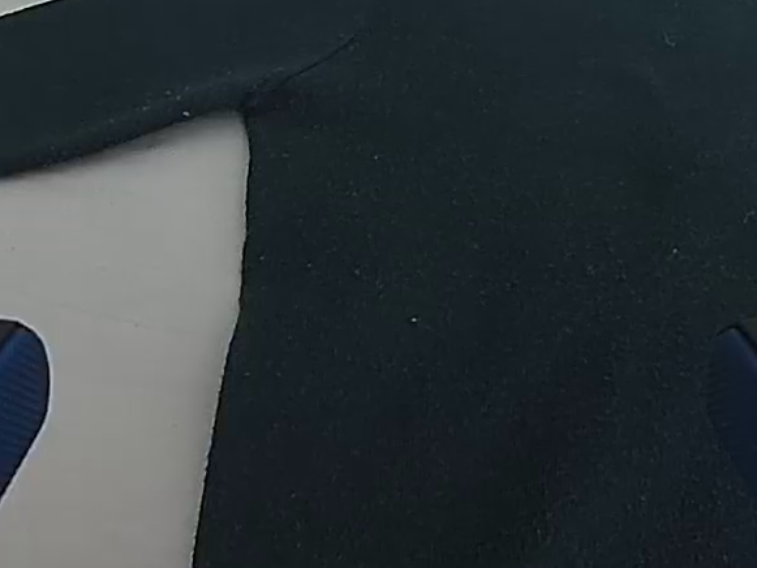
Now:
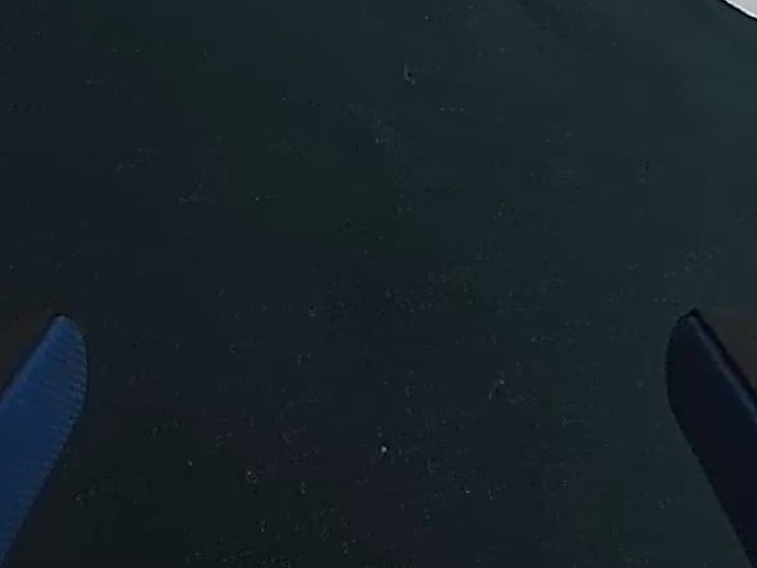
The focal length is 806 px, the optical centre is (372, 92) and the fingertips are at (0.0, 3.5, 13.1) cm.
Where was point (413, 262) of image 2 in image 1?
[683, 147]
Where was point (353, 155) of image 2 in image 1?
[635, 87]
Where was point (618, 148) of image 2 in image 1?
out of view
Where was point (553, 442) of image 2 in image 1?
out of view
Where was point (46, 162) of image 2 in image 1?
[437, 108]
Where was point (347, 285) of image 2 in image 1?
[640, 163]
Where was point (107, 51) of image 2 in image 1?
[465, 43]
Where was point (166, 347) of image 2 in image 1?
[529, 203]
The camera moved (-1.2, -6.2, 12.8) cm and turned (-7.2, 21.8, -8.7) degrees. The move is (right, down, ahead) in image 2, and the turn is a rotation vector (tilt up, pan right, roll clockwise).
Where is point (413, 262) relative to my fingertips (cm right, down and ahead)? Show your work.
Match in image 1: (683, 147)
Lens distortion: large, but it has little effect on this depth
Without the rotation = (683, 147) rotated by (7.2, -21.8, 8.7) degrees = (359, 65)
Disparity in y = 65 - 262 = -197 px
Pixels from centre = 65 - 92 = -27 px
Depth = (focal length × move down - pixels from centre × move ahead) / disparity = (806 × (-6.2) - (-27) × 12.8) / (-197) = (-4997.2 - (-345.6)) / (-197) = -4651.6 / (-197) = 23.6 cm
Right of the camera = (x - centre x) × depth / focal length = (413 - 372) × 23.6 / 806 = 1.2 cm
Down from the camera = (y - centre y) × depth / focal length = (262 - 92) × 23.6 / 806 = 5.0 cm
Offset = (right, down, depth) - fingertips = (1.2, 5.0, 23.6) - (0.0, 3.5, 13.1) = (1.2, 1.5, 10.5) cm
Is that point where the fingertips would close? no
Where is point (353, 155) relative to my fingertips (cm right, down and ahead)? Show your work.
Match in image 1: (635, 87)
Lens distortion: small
Without the rotation = (635, 87) rotated by (7.2, -21.8, 8.7) degrees = (326, 2)
Disparity in y = 2 - 155 = -153 px
Pixels from centre = 2 - 92 = -90 px
Depth = (focal length × move down - pixels from centre × move ahead) / disparity = (806 × (-6.2) - (-90) × 12.8) / (-153) = (-4997.2 - (-1152)) / (-153) = -3845.2 / (-153) = 25.1 cm
Right of the camera = (x - centre x) × depth / focal length = (353 - 372) × 25.1 / 806 = -0.6 cm
Down from the camera = (y - centre y) × depth / focal length = (155 - 92) × 25.1 / 806 = 2.0 cm
Offset = (right, down, depth) - fingertips = (-0.6, 2.0, 25.1) - (0.0, 3.5, 13.1) = (-0.6, -1.5, 12.0) cm
Is that point where the fingertips would close? no
